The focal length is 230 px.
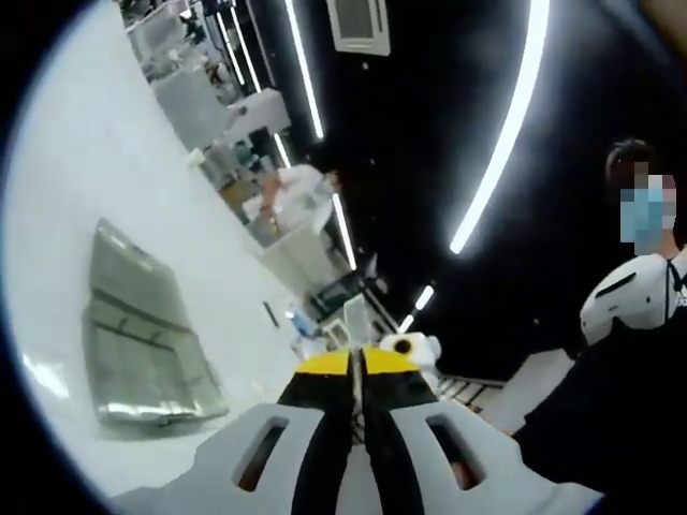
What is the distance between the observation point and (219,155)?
7.676 ft

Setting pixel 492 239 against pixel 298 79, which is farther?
pixel 298 79

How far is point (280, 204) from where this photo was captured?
5.126 feet

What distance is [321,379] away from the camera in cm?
7.7

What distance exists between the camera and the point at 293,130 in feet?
16.52

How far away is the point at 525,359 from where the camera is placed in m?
3.03

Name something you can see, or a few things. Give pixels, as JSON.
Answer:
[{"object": "thin clear divider", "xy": [352, 322]}, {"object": "white table", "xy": [74, 193]}, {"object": "clear plastic guide fixture", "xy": [140, 333]}]

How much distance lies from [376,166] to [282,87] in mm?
3243

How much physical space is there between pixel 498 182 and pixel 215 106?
214.8 centimetres

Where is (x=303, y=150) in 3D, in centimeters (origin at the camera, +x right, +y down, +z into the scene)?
(-122.6, -245.4, 517.2)

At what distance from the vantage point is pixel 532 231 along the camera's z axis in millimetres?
2034

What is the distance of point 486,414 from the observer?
2681 millimetres

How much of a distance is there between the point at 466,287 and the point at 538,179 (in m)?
2.33

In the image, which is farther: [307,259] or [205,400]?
[307,259]

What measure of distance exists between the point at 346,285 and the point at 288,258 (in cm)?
97.6

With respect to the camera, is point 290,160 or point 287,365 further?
point 290,160

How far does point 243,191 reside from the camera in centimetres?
420.1

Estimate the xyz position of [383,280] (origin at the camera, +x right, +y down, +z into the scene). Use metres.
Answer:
(0.797, 0.784, 5.874)
